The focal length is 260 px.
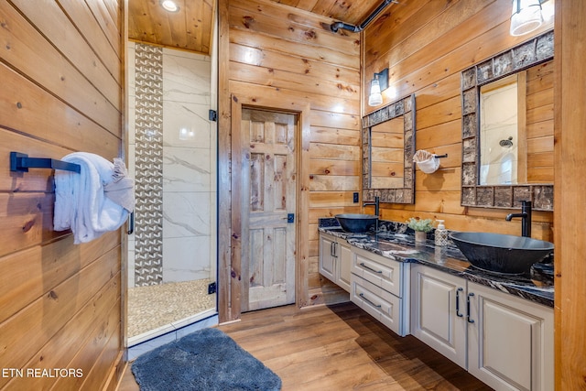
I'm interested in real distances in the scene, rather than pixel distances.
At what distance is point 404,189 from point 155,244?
282cm

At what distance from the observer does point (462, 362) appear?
1299 millimetres

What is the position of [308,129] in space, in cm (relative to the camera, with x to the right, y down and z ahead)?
(15, -68, 263)

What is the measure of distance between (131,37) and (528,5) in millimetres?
3483

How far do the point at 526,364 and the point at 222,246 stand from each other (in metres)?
2.04

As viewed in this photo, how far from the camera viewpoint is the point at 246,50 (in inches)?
94.6

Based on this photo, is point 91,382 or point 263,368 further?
point 263,368

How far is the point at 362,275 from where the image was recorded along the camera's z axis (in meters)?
2.00

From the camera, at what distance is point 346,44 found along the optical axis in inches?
111

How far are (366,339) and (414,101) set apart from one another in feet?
6.74

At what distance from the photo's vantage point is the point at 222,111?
2297mm

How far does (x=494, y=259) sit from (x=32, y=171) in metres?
1.81

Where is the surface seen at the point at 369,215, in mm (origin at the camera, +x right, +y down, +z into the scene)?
(803, 212, 2693)

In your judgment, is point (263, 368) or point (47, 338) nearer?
point (47, 338)

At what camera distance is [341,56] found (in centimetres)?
280

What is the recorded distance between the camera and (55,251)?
873 mm

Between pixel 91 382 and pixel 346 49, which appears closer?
pixel 91 382

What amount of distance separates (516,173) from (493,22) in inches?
39.0

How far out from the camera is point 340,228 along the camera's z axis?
269 cm

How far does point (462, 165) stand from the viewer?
5.94 feet

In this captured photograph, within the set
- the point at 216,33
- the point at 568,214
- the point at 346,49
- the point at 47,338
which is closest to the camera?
the point at 568,214

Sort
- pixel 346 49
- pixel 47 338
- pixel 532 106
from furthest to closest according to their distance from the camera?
1. pixel 346 49
2. pixel 532 106
3. pixel 47 338

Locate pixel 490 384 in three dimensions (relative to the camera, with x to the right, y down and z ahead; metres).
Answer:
(0.91, 0.87, 1.19)
